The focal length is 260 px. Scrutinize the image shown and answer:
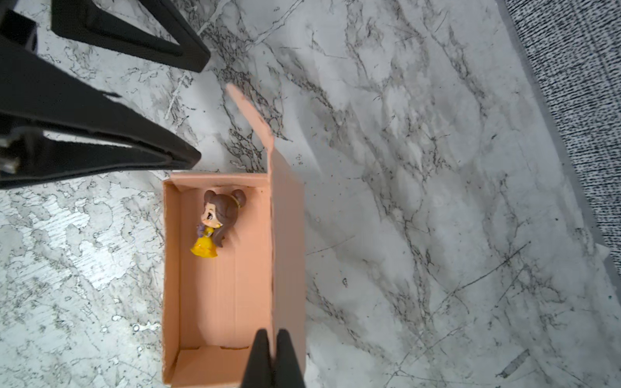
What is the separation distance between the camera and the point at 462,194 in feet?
0.995

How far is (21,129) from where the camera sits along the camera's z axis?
0.069 metres

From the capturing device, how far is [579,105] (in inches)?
12.69

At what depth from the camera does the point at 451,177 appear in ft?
0.987

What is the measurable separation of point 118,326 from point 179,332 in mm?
56

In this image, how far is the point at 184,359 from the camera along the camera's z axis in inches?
8.07

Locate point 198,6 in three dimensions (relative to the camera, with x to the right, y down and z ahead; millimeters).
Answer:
(-109, -169, 243)

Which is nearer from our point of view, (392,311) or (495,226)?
(392,311)

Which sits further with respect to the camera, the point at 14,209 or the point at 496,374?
the point at 496,374

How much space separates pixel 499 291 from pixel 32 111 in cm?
39.1

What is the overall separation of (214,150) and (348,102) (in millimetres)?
142

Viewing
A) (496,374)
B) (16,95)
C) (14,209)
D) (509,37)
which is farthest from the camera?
(509,37)

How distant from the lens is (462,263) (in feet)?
0.981

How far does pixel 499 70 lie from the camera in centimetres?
32.3

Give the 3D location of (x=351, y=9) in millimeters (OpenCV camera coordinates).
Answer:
(41, -178, 282)

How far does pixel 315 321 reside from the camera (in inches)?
10.17

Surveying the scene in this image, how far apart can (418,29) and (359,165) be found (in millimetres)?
154

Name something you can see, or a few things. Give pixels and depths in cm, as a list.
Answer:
- salmon-pink paper box (223, 295): 22.8 cm
- small doll figurine (215, 222): 20.2 cm
